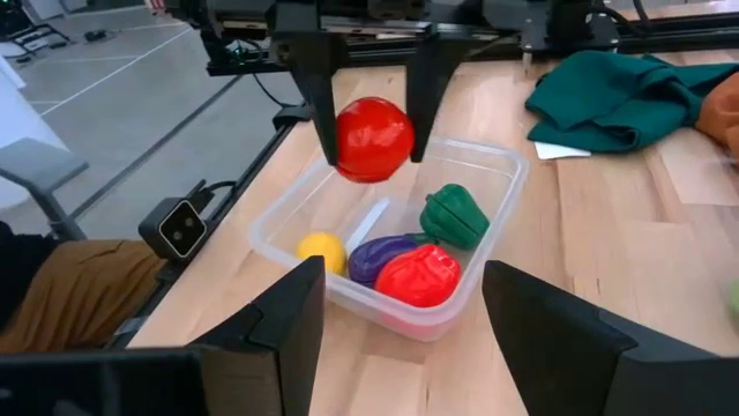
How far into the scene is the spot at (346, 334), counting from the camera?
28.0 cm, roughly.
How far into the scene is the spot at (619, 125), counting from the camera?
37.6 cm, roughly.
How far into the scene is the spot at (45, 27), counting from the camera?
432.4 cm, roughly.
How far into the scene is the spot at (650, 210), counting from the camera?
31.4 cm, roughly.
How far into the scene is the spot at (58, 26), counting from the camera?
462.2 cm, roughly.
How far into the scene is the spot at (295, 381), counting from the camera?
7.3 cm, roughly.
